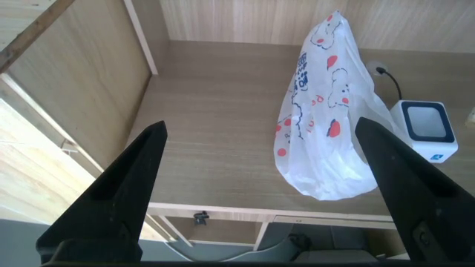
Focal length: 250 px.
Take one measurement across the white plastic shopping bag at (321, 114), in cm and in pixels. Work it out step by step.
Actual size ≈ 27.1 cm
Edges: (297, 64), (360, 192)
Size in pixels = √((360 − 297)² + (192 − 64)²) = 143 px
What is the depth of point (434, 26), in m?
0.62
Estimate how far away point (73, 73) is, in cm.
37.5
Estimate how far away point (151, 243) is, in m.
1.07
